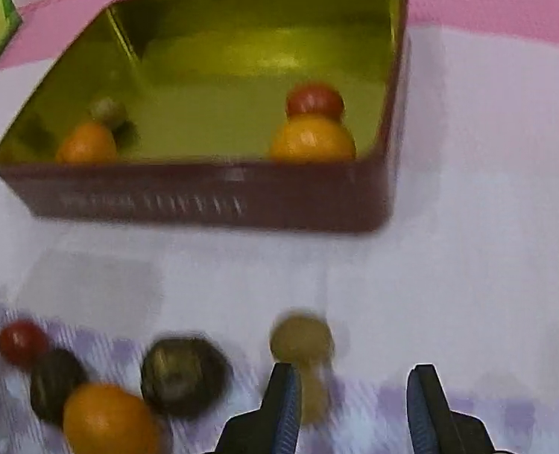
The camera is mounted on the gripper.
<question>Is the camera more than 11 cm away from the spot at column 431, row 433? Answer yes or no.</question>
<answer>No.</answer>
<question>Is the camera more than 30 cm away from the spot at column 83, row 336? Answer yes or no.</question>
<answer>No.</answer>
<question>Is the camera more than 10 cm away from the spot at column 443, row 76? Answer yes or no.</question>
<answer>Yes.</answer>
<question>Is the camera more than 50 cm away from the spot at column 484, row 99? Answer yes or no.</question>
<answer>No.</answer>
